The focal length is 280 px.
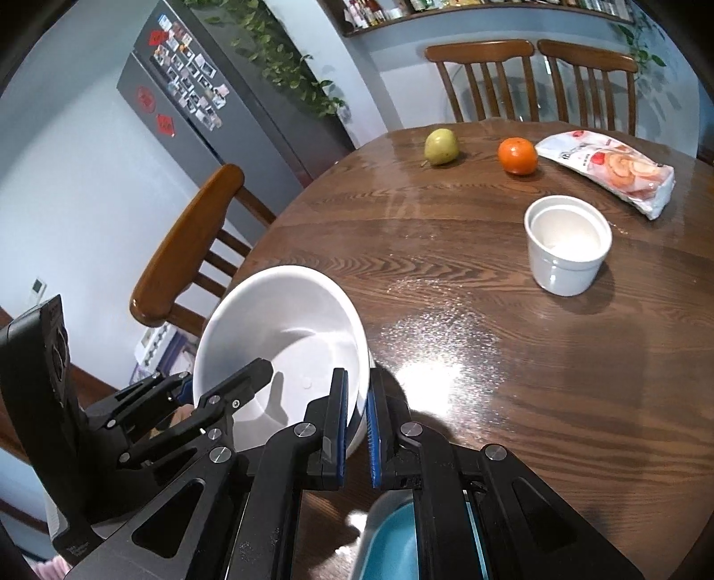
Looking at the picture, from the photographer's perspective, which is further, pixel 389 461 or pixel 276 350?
pixel 276 350

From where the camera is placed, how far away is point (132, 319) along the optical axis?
1.297 m

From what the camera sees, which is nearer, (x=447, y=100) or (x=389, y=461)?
(x=389, y=461)

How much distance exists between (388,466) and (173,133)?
1724 mm

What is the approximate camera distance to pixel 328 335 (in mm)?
174

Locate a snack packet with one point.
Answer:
(612,167)

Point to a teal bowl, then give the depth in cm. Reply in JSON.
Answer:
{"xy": [397, 540], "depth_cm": 14.5}

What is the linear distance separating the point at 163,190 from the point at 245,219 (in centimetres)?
60.1

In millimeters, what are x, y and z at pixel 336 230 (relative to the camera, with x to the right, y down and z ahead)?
(-27, -114, 410)

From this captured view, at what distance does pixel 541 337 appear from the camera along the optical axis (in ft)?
0.660

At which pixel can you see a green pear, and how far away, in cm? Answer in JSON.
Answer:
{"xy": [441, 146], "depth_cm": 36.0}

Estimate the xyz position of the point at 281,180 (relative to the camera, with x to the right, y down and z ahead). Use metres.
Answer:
(-0.344, -0.587, 1.168)

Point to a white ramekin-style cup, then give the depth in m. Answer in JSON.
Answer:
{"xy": [567, 246], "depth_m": 0.201}

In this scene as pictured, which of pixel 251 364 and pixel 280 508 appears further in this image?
pixel 251 364

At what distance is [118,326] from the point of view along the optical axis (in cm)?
122.0

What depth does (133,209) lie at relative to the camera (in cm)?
117.1

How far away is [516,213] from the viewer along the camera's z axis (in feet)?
0.926

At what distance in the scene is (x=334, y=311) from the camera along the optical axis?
15.6 centimetres

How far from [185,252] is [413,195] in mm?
438

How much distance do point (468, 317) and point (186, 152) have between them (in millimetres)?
1672

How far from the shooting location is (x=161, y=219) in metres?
1.338
